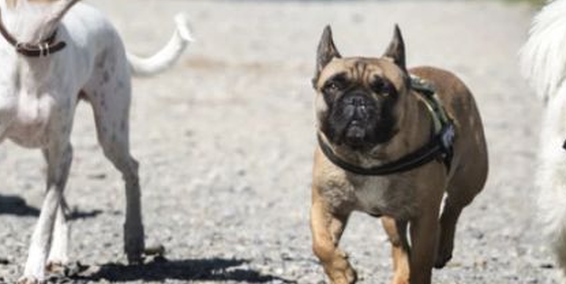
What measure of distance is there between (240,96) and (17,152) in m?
2.95

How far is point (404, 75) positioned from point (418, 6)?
55.2 ft

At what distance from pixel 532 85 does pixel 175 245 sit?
2.38m

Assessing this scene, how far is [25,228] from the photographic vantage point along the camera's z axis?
1412 cm

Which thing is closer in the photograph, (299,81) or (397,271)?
(397,271)

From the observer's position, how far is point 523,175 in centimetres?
1715

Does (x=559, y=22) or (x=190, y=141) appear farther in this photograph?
(x=190, y=141)

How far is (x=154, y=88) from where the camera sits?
2117 cm

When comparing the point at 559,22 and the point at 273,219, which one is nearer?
the point at 559,22

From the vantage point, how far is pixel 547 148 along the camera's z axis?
439 inches

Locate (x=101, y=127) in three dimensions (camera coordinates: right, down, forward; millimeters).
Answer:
(-619, -49, 12949)

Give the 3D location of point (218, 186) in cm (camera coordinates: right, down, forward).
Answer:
(-28, 19, 1632)

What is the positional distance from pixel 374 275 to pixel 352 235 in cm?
171

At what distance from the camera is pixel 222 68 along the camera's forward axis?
22409mm

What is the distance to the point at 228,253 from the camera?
13.5m

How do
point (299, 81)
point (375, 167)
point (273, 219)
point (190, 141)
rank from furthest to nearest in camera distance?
1. point (299, 81)
2. point (190, 141)
3. point (273, 219)
4. point (375, 167)

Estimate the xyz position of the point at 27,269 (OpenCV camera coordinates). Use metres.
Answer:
(-0.80, 0.40, 11.90)

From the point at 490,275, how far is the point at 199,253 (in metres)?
1.09

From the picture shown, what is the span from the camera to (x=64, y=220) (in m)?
12.6

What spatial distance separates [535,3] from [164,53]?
13.6m

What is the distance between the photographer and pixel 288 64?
2276cm

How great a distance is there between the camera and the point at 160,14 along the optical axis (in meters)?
26.6

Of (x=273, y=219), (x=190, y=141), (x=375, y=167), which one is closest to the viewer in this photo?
(x=375, y=167)
